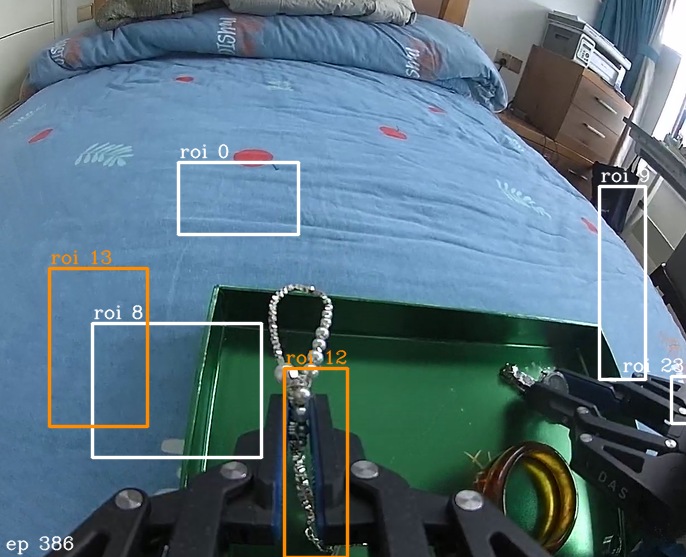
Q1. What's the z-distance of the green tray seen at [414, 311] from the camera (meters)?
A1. 0.195

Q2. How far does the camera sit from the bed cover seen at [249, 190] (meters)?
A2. 0.296

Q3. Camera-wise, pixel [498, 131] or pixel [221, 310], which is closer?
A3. pixel [221, 310]

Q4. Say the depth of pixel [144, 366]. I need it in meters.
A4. 0.160

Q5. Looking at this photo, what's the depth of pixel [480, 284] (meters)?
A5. 0.278

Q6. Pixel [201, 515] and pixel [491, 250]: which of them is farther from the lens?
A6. pixel [491, 250]

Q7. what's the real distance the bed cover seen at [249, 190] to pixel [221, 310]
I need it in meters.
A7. 0.156

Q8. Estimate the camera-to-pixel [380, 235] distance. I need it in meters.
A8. 0.289

